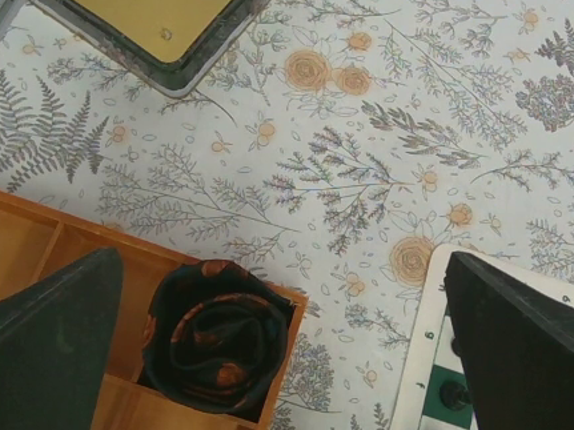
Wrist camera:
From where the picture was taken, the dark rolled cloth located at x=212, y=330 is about 367 millimeters away.
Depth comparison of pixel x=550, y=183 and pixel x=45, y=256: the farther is pixel x=550, y=183.
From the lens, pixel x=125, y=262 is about 423 millimeters away.
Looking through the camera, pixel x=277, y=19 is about 493 millimeters away.
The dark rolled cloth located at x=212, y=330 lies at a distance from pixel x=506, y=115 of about 310 millimeters.
